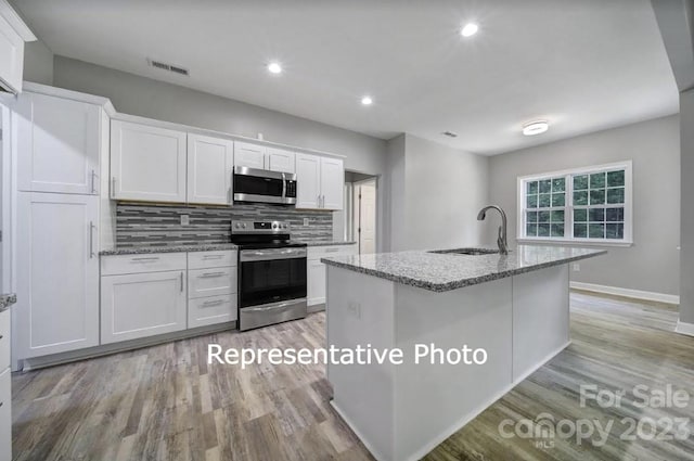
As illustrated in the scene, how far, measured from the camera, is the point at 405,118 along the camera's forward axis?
12.8 ft

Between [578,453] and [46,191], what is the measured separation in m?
3.70

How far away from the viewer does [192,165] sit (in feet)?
9.16

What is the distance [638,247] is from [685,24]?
338 centimetres

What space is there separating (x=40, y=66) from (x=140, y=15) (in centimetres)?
110

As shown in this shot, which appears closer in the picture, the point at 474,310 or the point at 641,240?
the point at 474,310

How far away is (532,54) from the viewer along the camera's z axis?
2398mm

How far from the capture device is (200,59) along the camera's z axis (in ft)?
8.23

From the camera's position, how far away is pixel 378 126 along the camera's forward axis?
4188 millimetres

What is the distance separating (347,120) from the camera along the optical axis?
4.00m

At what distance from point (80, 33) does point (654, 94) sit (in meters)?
5.80

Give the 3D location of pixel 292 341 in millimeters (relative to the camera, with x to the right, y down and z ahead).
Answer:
(-524, 1057, 2572)

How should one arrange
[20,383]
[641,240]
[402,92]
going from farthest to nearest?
[641,240] → [402,92] → [20,383]

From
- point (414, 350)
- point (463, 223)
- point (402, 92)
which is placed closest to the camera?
point (414, 350)

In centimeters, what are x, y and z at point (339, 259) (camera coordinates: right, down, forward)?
(-4, 18, 161)

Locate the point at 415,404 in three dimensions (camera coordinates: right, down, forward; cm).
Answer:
(32, 81, 126)

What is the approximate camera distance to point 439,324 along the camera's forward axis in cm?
134

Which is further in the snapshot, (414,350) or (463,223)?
(463,223)

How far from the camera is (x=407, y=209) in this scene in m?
4.46

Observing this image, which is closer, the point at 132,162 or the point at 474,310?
the point at 474,310

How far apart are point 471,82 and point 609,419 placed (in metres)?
3.00

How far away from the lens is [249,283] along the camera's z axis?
285 centimetres

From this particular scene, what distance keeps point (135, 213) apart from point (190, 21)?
6.13ft
